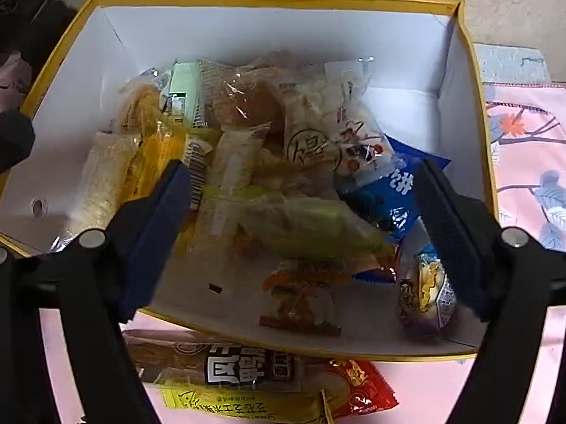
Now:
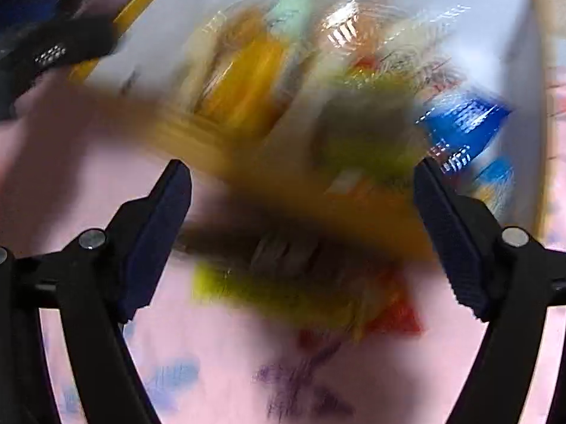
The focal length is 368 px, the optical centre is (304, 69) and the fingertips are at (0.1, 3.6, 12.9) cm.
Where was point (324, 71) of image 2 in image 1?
[232, 155]
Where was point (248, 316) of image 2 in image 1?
[223, 422]
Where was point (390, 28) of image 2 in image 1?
[296, 95]
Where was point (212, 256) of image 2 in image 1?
[170, 368]
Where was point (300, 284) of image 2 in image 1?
[263, 391]
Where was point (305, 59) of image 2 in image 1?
[210, 144]
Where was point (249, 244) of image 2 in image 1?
[202, 354]
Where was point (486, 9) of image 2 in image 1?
[403, 46]
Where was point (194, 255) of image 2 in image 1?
[154, 369]
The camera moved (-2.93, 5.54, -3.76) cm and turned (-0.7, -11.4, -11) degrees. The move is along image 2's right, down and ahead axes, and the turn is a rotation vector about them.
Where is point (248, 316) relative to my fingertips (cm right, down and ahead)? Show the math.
In image 1: (223, 422)
Lens distortion: too large to triangulate
Estimated depth ≈ 22.9 cm
Right of the camera ≈ -4.2 cm
Down from the camera ≈ 18.5 cm
Offset = (right, down, depth) − fingertips = (-4.2, 18.5, 22.9) − (0.1, 3.6, 12.9) = (-4.3, 14.9, 10.0) cm
Would the fingertips close on that exact spot? no
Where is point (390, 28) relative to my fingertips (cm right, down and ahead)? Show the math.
In image 1: (296, 95)
Lens distortion: small
Corrected for the turn = (296, 95) rotated by (0.7, 11.4, 11) degrees = (365, 96)
Shift in y = 96 − 28 = 68 px
Pixels from centre = 96 − 69 = 27 px
Depth = (focal length × move down − pixels from centre × move ahead) / shift = (368 × 5.54 − 27 × (-3.76)) / 68 = (2038.72 − (-101.52)) / 68 = 2140.24 / 68 = 31.5 cm
Right of the camera ≈ 7.5 cm
Down from the camera ≈ -3.6 cm
Offset = (right, down, depth) − fingertips = (7.5, -3.6, 31.5) − (0.1, 3.6, 12.9) = (7.4, -7.2, 18.6) cm
Would the fingertips close on that exact spot? no
